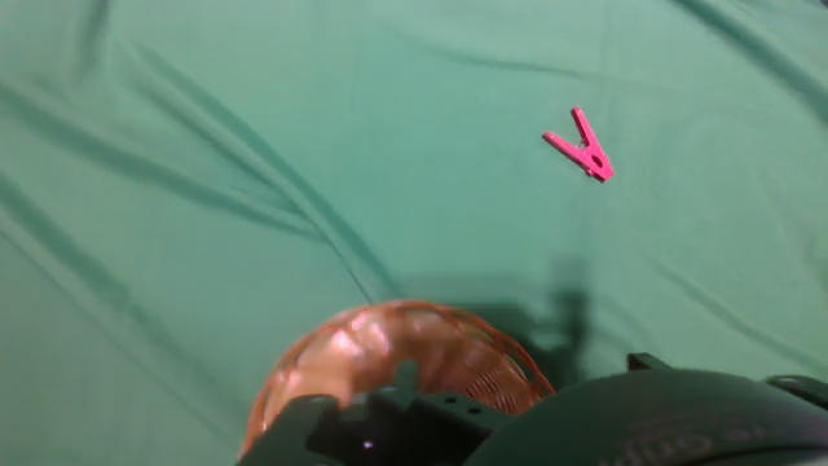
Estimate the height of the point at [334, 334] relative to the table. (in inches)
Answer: 1.1
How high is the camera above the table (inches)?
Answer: 16.6
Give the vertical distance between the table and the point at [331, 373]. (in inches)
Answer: 0.8
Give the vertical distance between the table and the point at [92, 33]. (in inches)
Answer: 0.0
